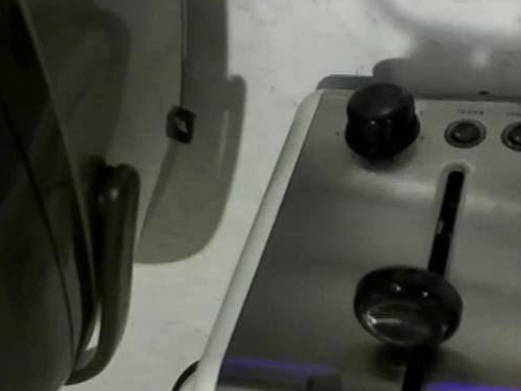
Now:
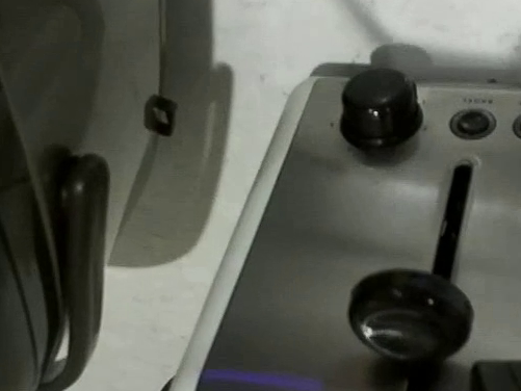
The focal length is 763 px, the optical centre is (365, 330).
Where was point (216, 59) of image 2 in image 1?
[231, 72]
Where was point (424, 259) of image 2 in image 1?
[421, 256]
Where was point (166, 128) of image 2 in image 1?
[186, 136]
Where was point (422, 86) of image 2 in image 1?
[419, 99]
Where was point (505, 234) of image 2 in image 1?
[493, 234]
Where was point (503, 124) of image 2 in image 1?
[493, 133]
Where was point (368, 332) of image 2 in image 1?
[371, 321]
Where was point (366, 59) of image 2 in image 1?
[369, 72]
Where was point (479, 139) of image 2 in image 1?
[471, 148]
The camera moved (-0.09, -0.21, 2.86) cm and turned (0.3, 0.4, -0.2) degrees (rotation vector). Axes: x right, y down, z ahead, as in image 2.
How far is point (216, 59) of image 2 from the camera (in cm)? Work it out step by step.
In image 1: (231, 72)
Lens distortion: small
With the camera's turn undone = (231, 72) rotated by (-0.3, -0.4, 0.2) degrees = (227, 76)
Shift in y = 76 - 59 = 17 px
Pixels from centre = 76 - 330 = -254 px
Depth = (focal length * move down - pixels from centre * move ahead) / shift = (763 * (-0.21) - (-254) * 2.86) / 17 = (-160.23 - (-726.44)) / 17 = 566.21 / 17 = 33.3 cm
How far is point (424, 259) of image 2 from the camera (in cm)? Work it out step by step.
In image 1: (421, 256)
Lens distortion: small
With the camera's turn undone = (421, 256) rotated by (-0.3, -0.4, 0.2) degrees = (416, 260)
Shift in x = 416 - 424 = -8 px, too small to triangulate
Depth by eye: about 24.2 cm
